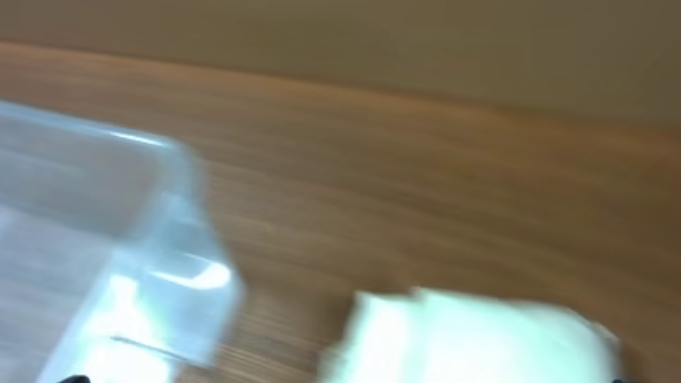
Camera-to-point at <416, 199> range (centimetres)?

37.7 centimeters

Could you estimate how far the point at <452, 307> is from the camera (centimetres)?

26.2 centimeters

In the actual world, the point at <228, 273> is how far from the point at <416, 199> (centimetres)?

14.3 centimeters

camera to the point at <523, 83> distance pls
In centimetres, please.

38.2 centimeters

Distance between the point at <523, 83> and the point at <215, 235> please
In centimetres, please.

25.2 centimeters

Estimate the distance from the camera to the point at <215, 235>. In centimetres, please.

39.0 centimeters

